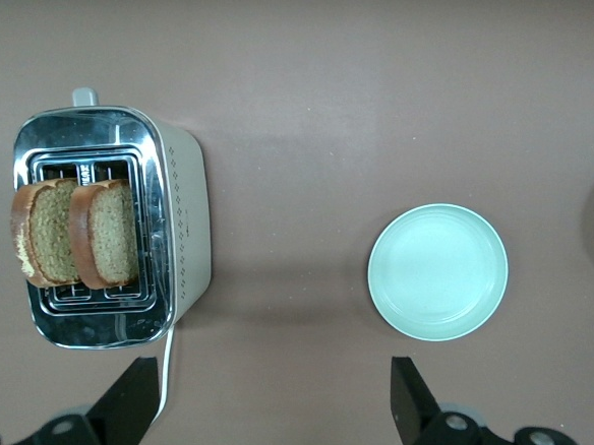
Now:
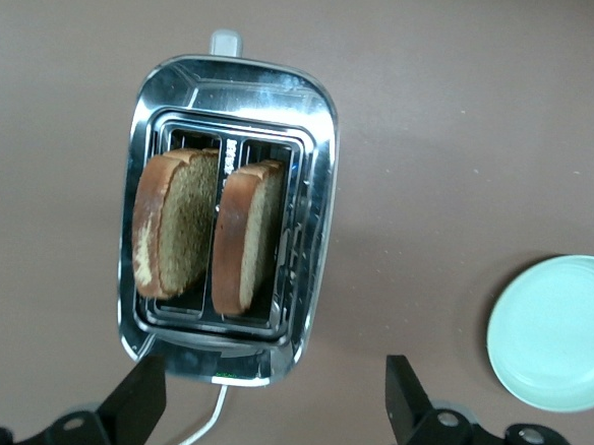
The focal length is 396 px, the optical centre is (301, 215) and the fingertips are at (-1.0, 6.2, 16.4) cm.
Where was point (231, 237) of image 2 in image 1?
[78, 229]
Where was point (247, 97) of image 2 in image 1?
[88, 132]
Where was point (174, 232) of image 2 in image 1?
[50, 236]
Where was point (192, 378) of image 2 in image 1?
[97, 347]
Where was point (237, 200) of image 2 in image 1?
[80, 203]
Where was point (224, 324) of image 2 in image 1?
[108, 301]
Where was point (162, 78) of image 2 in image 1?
[27, 131]
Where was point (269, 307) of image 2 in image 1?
[138, 281]
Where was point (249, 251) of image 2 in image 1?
[106, 240]
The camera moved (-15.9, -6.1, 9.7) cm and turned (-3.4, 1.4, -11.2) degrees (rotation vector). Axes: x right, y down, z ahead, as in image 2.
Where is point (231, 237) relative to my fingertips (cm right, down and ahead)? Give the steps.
Match in image 1: (78, 229)
Lens distortion: small
With the camera's turn undone = (78, 229) rotated by (3.4, -1.4, 11.2) degrees = (68, 160)
Shift in x = 68 - 231 = -163 px
Pixels from centre = 68 - 301 = -233 px
Depth = (focal length * move right - pixels from centre * move ahead) / shift = (396 * (-15.9) - (-233) * 9.7) / (-163) = (-6296.4 - (-2260.1)) / (-163) = -4036.3 / (-163) = 24.8 cm
Right of the camera = (x - centre x) * depth / focal length = (231 - 301) * 24.8 / 396 = -4.4 cm
Down from the camera = (y - centre y) * depth / focal length = (237 - 215) * 24.8 / 396 = 1.4 cm
Offset = (right, down, depth) - fingertips = (-4.4, 1.4, 24.8) - (-1.0, 6.2, 16.4) = (-3.4, -4.8, 8.4) cm
Is that point where the fingertips would close? no
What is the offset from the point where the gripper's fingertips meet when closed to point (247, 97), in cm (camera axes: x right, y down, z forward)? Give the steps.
Match in image 1: (88, 132)
Lens distortion: small
With the camera's turn undone = (88, 132) rotated by (3.4, -1.4, 11.2) degrees = (95, 64)
Shift in x = 95 - 247 = -152 px
Pixels from centre = 95 - 301 = -206 px
Depth = (focal length * move right - pixels from centre * move ahead) / shift = (396 * (-15.9) - (-206) * 9.7) / (-152) = (-6296.4 - (-1998.2)) / (-152) = -4298.2 / (-152) = 28.3 cm
Right of the camera = (x - centre x) * depth / focal length = (247 - 301) * 28.3 / 396 = -3.9 cm
Down from the camera = (y - centre y) * depth / focal length = (97 - 215) * 28.3 / 396 = -8.4 cm
Offset = (right, down, depth) - fingertips = (-3.9, -8.4, 28.3) - (-1.0, 6.2, 16.4) = (-2.9, -14.6, 11.9) cm
Is that point where the fingertips would close? no
